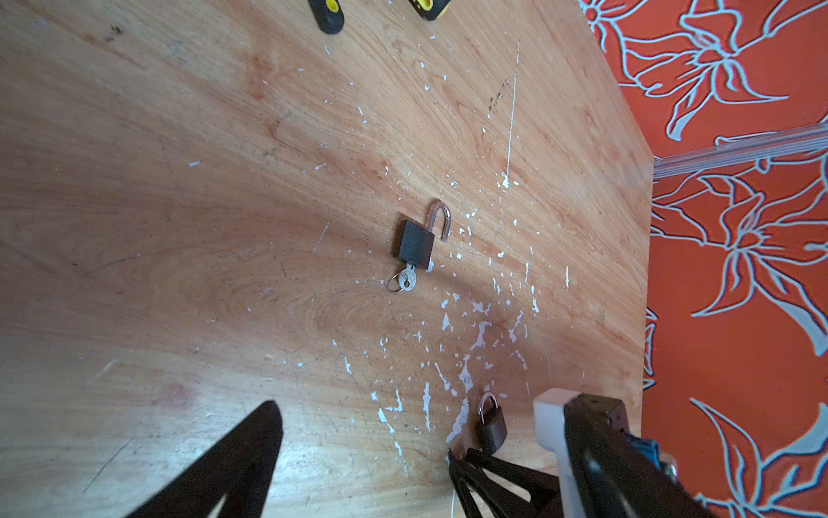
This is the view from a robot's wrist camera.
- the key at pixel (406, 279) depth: 22.9cm
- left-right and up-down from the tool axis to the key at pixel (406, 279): left 0.9cm, down 3.5cm
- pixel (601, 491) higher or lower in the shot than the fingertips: lower
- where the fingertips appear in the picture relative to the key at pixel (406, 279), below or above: below
